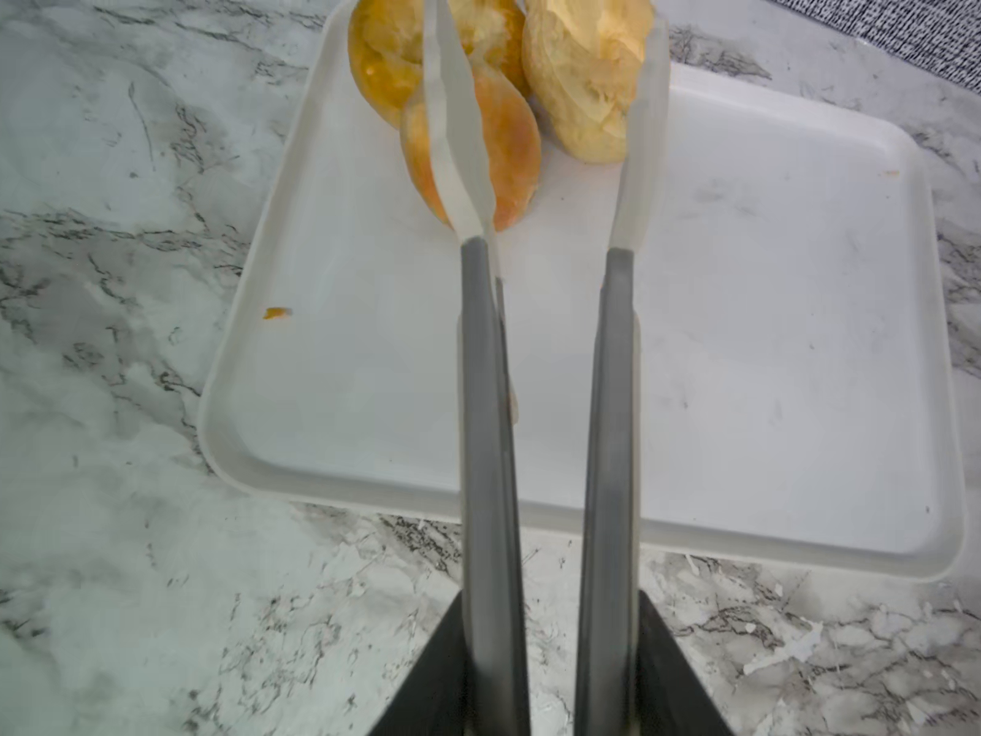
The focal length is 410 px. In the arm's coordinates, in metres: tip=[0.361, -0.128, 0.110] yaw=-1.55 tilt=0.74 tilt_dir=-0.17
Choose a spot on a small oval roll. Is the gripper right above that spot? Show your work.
Small oval roll: pixel (511, 164)
Spot straight below the gripper: (507, 547)
Gap right in the image ≈ -0.006 m
Gap up in the image ≈ 0.158 m
Image right, in the arm's axes = (cos(yaw), sin(yaw)) = (cos(-1.55), sin(-1.55)) = (0.021, -1.000)
Image up, in the arm's axes = (-sin(yaw), cos(yaw)) = (1.000, 0.021)
Move = gap right · image right + gap up · image up = -0.006 · (0.021, -1.000) + 0.158 · (1.000, 0.021) = (0.158, 0.009) m
Target = tip + move = (0.361, -0.128) + (0.158, 0.009) = (0.519, -0.119) m
Distance to move = √(0.158² + 0.009²) = 0.158 m
Lined up (within 0.02 m)? 0.158 ≥ 0.02, so no
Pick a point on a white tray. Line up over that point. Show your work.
White tray: pixel (769, 330)
Spot straight below the gripper: (507, 547)
Gap right in the image ≈ 0.146 m
Gap up in the image ≈ 0.107 m
Image right, in the arm's axes = (cos(yaw), sin(yaw)) = (cos(-1.55), sin(-1.55)) = (0.021, -1.000)
Image up, in the arm's axes = (-sin(yaw), cos(yaw)) = (1.000, 0.021)
Move = gap right · image right + gap up · image up = 0.146 · (0.021, -1.000) + 0.107 · (1.000, 0.021) = (0.110, -0.144) m
Target = tip + move = (0.361, -0.128) + (0.110, -0.144) = (0.471, -0.272) m
Distance to move = √(0.110² + (-0.144)²) = 0.181 m
Lined up to begin with (within 0.02 m)? 0.181 ≥ 0.02, so no
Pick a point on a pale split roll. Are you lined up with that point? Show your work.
Pale split roll: pixel (580, 81)
Spot straight below the gripper: (507, 547)
Gap right in the image ≈ 0.026 m
Gap up in the image ≈ 0.201 m
Image right, in the arm's axes = (cos(yaw), sin(yaw)) = (cos(-1.55), sin(-1.55)) = (0.021, -1.000)
Image up, in the arm's axes = (-sin(yaw), cos(yaw)) = (1.000, 0.021)
Move = gap right · image right + gap up · image up = 0.026 · (0.021, -1.000) + 0.201 · (1.000, 0.021) = (0.202, -0.022) m
Target = tip + move = (0.361, -0.128) + (0.202, -0.022) = (0.563, -0.150) m
Distance to move = √(0.202² + (-0.022)²) = 0.203 m
Lined up (within 0.02 m)? 0.203 ≥ 0.02, so no
